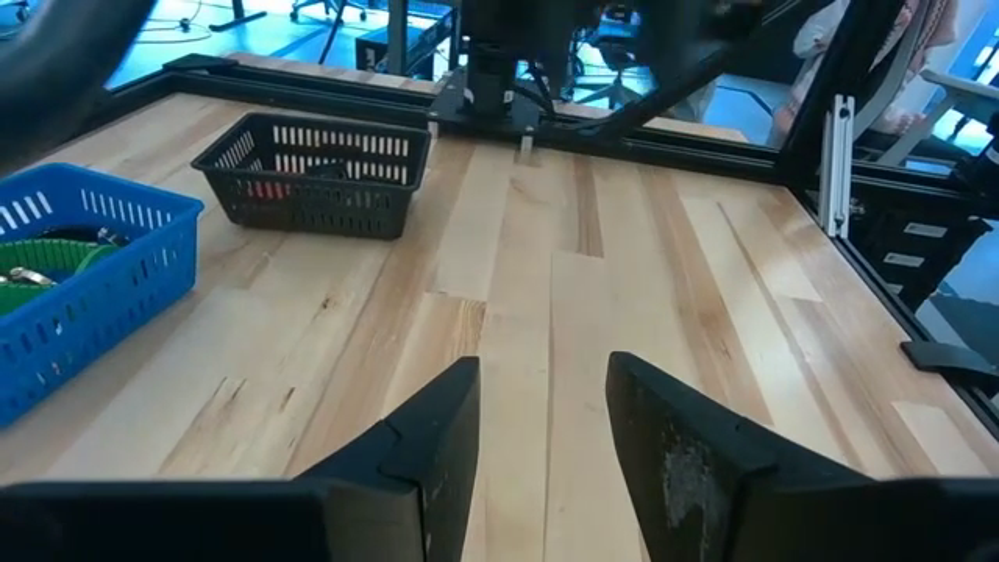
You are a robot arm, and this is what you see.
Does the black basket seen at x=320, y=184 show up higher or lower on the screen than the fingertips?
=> higher
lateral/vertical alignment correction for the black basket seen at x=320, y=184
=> left 13.7 cm; up 0.2 cm
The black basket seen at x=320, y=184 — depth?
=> 34.8 cm
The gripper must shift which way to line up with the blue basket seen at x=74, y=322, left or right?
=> left
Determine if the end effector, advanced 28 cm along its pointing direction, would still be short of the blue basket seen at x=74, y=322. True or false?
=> false
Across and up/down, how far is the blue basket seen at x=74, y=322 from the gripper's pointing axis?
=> left 21.6 cm; down 4.3 cm
